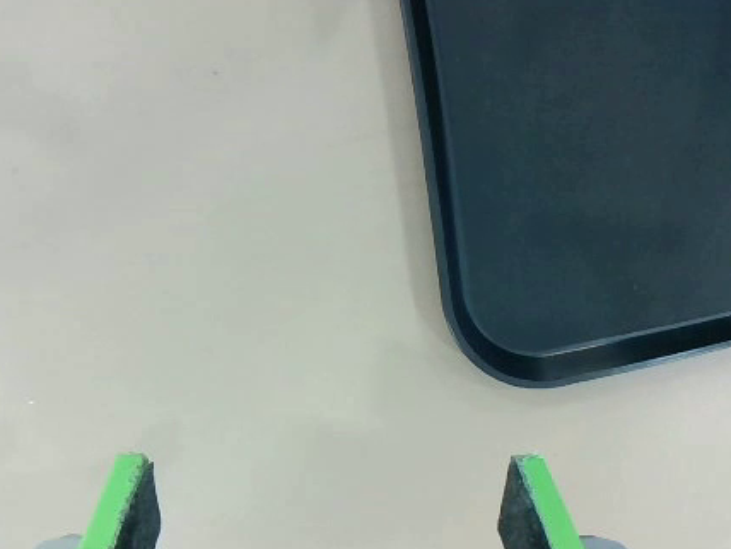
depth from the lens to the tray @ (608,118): 30.4 cm
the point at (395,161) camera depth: 30.1 cm
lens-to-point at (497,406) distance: 33.6 cm
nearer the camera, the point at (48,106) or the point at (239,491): the point at (48,106)
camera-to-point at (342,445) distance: 33.1 cm
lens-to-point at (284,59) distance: 28.5 cm
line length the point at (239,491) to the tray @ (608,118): 28.8 cm
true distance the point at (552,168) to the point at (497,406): 13.3 cm
